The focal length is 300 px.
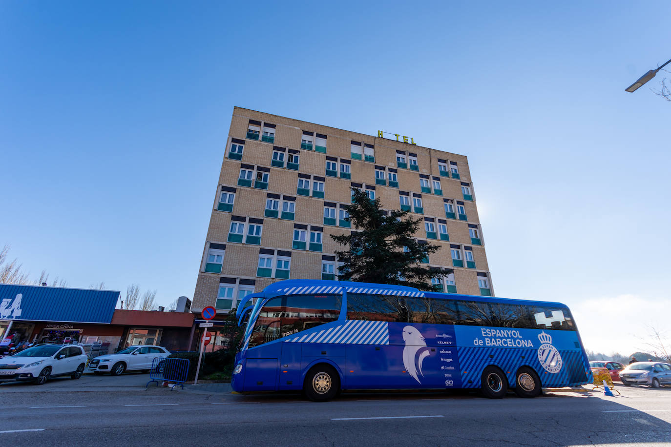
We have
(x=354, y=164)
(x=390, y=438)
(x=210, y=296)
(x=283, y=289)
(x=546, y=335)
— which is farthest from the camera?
(x=354, y=164)

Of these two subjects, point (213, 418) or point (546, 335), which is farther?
point (546, 335)

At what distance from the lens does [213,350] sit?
23391 millimetres

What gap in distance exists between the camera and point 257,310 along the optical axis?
920cm

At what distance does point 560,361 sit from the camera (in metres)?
10.9

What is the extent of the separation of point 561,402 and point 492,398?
1943 millimetres

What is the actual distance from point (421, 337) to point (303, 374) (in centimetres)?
392

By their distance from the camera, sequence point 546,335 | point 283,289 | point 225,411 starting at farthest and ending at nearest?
point 546,335
point 283,289
point 225,411

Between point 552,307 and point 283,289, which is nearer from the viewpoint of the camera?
point 283,289

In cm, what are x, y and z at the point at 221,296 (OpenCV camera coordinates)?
(-885, 569, 2361)

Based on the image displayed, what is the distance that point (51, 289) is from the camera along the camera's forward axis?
22.0m

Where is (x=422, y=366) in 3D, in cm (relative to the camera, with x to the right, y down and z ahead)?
(274, 450, 954)

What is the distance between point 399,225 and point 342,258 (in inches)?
181

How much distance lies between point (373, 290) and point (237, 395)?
5735 mm

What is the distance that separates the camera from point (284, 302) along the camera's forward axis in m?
9.20

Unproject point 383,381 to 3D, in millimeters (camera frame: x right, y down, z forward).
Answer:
(1432, 4765, 9109)

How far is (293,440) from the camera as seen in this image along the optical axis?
475cm

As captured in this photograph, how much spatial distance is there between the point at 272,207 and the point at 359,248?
10171 mm

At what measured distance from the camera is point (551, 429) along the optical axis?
5.86 metres

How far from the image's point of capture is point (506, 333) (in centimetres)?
1078

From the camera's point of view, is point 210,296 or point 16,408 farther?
point 210,296

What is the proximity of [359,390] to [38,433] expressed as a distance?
29.0 ft

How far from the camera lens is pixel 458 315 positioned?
10531 mm
